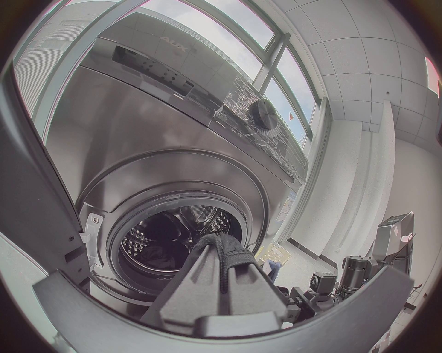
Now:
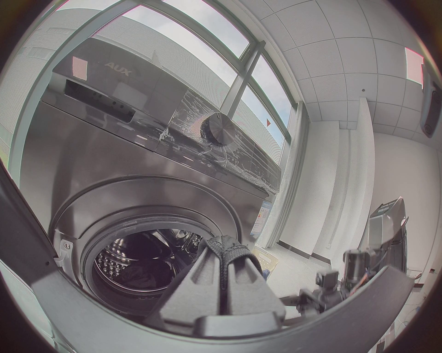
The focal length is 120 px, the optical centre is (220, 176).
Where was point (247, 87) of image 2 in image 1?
[272, 78]
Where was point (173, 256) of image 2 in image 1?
[190, 240]
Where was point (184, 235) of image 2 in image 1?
[204, 220]
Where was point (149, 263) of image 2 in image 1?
[168, 245]
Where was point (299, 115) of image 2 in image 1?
[322, 111]
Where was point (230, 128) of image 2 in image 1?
[273, 114]
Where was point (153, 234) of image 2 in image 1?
[176, 215]
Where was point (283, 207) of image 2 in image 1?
[298, 205]
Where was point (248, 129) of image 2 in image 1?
hidden
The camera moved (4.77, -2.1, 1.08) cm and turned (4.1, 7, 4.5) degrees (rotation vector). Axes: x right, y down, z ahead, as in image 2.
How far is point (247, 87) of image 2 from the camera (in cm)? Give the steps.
Match in image 1: (272, 78)
Lens distortion: too large to triangulate
Depth by eye ~ 123.8 cm
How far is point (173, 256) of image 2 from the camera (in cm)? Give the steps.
Match in image 1: (190, 240)
Lens distortion: too large to triangulate
Depth by eye ~ 50.2 cm
